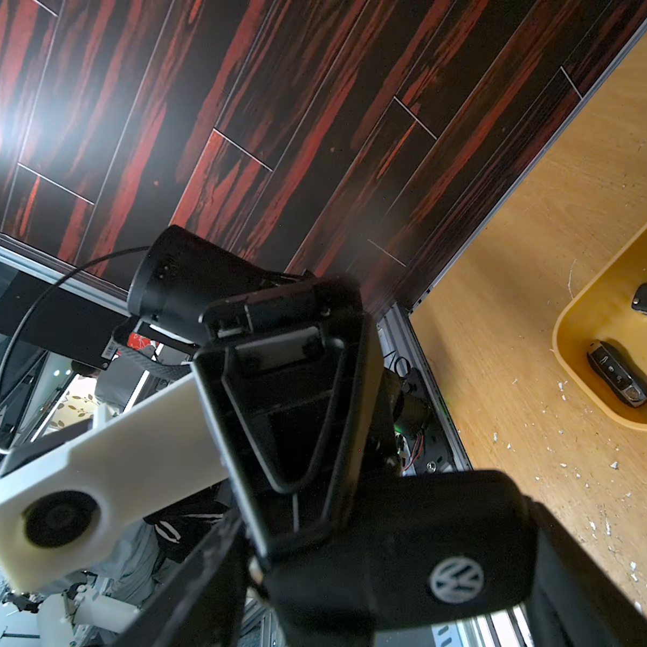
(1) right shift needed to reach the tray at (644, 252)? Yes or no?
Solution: yes
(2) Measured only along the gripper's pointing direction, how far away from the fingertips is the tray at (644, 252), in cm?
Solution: around 33 centimetres
